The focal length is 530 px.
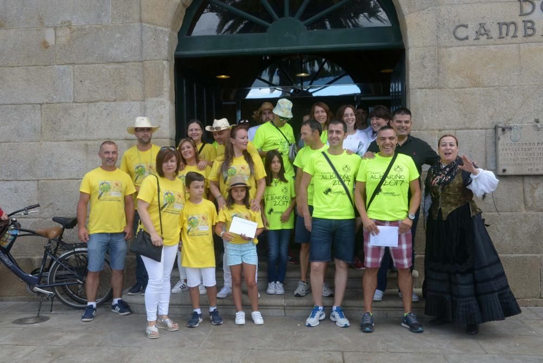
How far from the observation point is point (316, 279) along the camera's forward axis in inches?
207

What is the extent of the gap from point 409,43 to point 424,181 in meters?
1.62

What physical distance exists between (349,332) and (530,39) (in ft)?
12.7

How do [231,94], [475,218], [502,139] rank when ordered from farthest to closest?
1. [231,94]
2. [502,139]
3. [475,218]

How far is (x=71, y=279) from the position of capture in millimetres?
6105

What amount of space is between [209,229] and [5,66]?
3.64m

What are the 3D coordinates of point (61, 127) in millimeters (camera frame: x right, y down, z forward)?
(-2620, -668, 6633)

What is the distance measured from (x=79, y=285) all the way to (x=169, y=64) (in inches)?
112

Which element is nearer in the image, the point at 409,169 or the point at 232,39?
the point at 409,169

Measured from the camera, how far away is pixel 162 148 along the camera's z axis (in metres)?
5.09

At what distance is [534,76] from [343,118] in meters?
2.25

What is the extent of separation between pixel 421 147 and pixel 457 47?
1.45m

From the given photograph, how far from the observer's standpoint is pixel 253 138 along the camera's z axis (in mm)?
6570

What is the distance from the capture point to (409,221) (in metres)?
4.91

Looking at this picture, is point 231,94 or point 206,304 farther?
point 231,94

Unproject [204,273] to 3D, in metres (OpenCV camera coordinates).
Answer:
(-0.66, 0.90, 5.23)

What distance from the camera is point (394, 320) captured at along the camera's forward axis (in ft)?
17.7

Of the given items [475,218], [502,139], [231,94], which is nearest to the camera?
[475,218]

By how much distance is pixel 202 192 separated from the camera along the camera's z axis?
521 centimetres

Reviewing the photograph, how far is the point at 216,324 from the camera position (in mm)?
5336

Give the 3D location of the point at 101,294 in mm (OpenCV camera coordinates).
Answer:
(-2111, 1404, 6590)

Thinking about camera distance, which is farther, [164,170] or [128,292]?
[128,292]

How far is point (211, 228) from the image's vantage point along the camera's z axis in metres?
5.28
